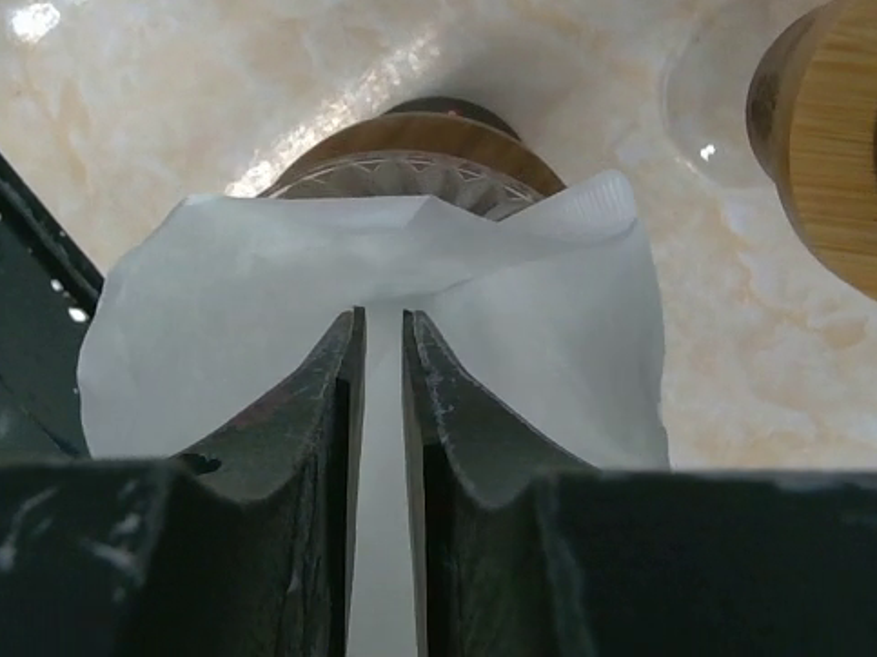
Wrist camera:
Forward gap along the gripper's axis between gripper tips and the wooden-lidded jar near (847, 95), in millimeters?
about 54 mm

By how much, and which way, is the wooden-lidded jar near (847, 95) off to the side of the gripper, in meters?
0.112 m right

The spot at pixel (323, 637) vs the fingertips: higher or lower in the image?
lower

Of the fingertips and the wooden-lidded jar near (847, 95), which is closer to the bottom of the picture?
the fingertips

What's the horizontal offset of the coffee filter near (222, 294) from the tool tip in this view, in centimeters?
2.9 cm left

